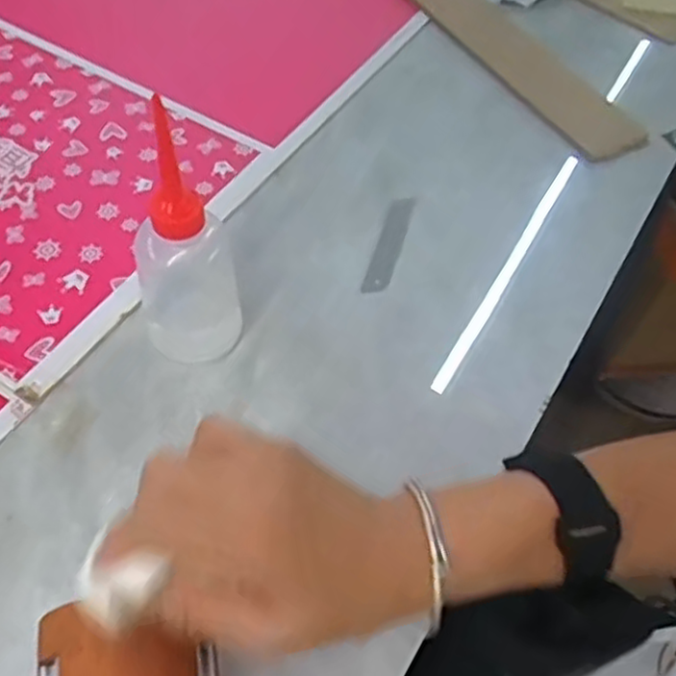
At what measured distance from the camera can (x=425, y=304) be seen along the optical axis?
52.3 centimetres

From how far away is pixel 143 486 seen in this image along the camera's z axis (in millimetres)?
265

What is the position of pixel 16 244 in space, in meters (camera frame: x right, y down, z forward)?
(-0.235, -0.068, 0.515)

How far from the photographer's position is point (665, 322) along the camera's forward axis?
2.939ft

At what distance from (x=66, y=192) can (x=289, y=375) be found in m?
0.241

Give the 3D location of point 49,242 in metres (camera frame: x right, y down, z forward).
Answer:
(-0.212, -0.070, 0.516)

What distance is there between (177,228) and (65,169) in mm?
229

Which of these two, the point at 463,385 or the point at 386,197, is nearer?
the point at 463,385

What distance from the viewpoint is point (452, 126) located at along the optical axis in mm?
651

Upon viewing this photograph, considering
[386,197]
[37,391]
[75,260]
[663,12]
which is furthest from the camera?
[663,12]

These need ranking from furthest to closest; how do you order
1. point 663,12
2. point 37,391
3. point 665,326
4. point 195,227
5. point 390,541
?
point 665,326 → point 663,12 → point 37,391 → point 195,227 → point 390,541

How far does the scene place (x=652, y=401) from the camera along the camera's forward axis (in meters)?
1.321

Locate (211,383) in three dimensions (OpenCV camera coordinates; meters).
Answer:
(-0.083, 0.029, 0.460)

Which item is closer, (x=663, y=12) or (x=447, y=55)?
(x=447, y=55)

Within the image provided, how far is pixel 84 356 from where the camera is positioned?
461 mm

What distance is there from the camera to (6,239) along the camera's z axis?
1.695ft

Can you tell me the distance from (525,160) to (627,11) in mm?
263

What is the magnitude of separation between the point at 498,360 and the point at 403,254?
11.5cm

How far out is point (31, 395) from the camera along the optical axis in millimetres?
441

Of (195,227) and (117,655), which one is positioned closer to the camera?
(117,655)

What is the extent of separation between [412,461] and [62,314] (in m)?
0.254

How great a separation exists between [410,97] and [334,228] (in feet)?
0.587

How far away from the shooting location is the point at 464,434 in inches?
17.18
